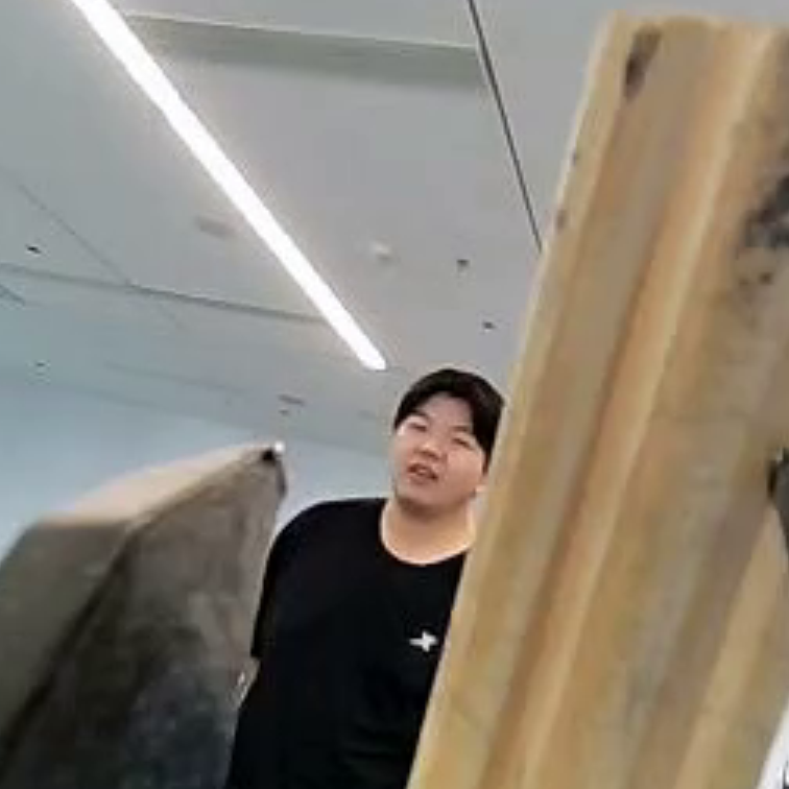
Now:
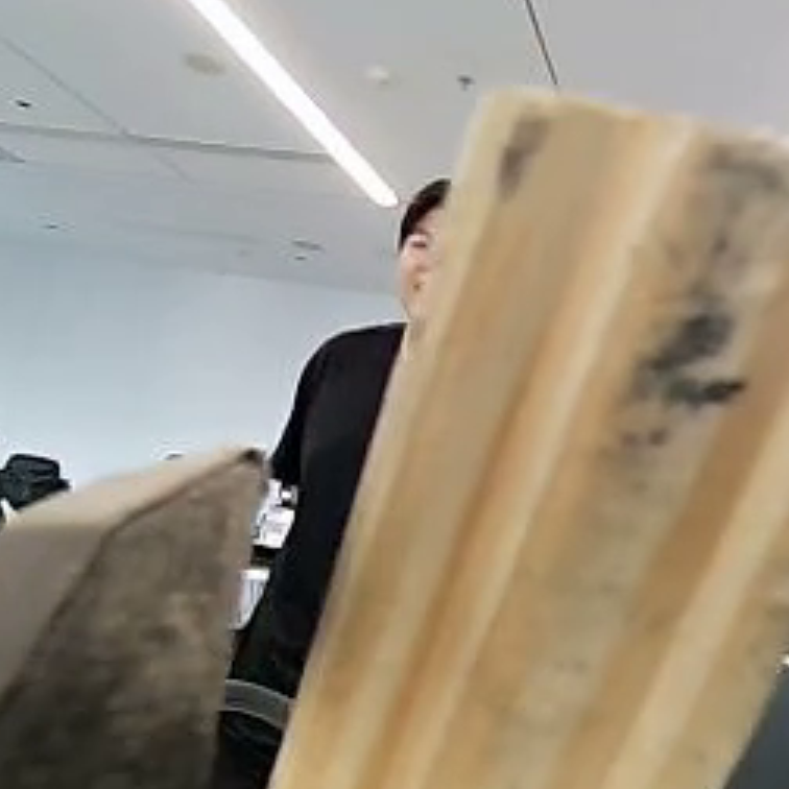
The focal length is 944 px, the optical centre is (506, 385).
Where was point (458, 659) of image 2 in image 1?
moved
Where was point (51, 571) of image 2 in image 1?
on the gripper
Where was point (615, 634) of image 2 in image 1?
moved
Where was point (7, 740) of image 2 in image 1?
on the gripper
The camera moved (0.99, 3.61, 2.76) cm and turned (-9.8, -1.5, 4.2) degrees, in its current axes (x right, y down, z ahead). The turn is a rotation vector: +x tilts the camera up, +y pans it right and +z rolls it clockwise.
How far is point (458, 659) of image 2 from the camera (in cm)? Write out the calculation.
Match in image 1: it moved, so can't triangulate
Depth by eye: about 8.4 cm
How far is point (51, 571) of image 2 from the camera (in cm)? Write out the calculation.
Match in image 1: it moves with the camera, so can't triangulate
Depth by eye: about 6.6 cm
